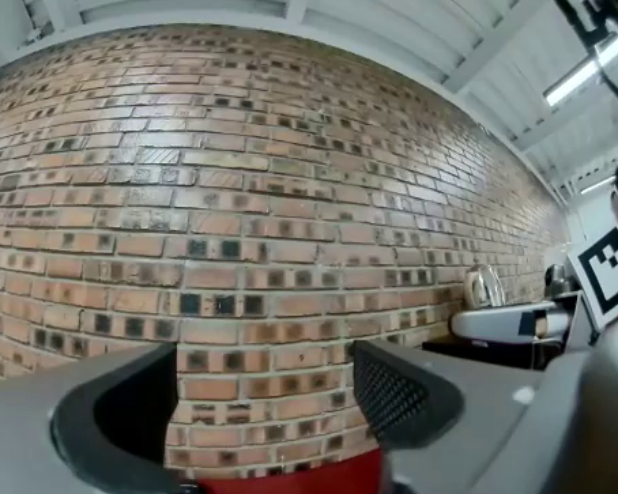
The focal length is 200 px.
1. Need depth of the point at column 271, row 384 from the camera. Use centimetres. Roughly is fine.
about 34 centimetres
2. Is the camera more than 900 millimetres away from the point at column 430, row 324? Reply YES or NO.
NO
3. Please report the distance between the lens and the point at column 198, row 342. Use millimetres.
about 312 millimetres
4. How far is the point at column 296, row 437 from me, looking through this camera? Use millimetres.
about 320 millimetres
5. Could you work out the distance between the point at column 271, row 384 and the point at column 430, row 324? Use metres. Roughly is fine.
about 0.46 metres
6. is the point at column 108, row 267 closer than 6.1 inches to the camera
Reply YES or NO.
NO
